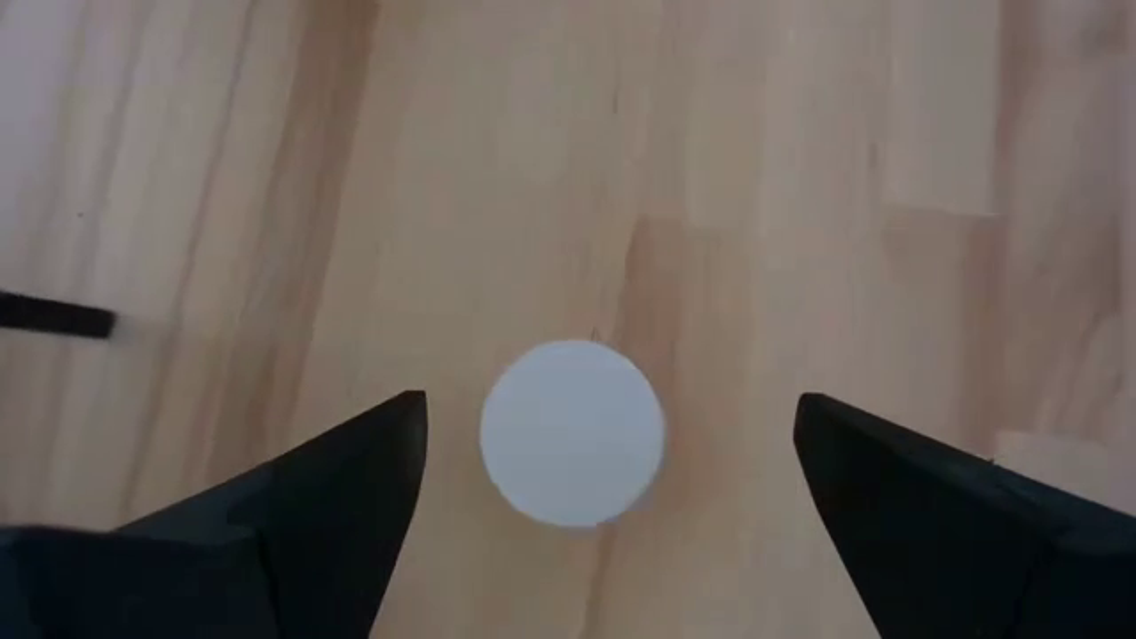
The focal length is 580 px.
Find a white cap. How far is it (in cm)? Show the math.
Pixel: (572, 432)
Endpoints: (572, 339), (572, 526)
Apparent size = 526 − 339 = 187 px
Actual size ≈ 4.4 cm
Distance from the camera = focal length × actual size / apparent size = 580 × 4.4 / 187 = 13.6 cm
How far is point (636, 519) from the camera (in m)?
0.201
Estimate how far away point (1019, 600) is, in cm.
6.2
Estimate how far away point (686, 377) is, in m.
0.207
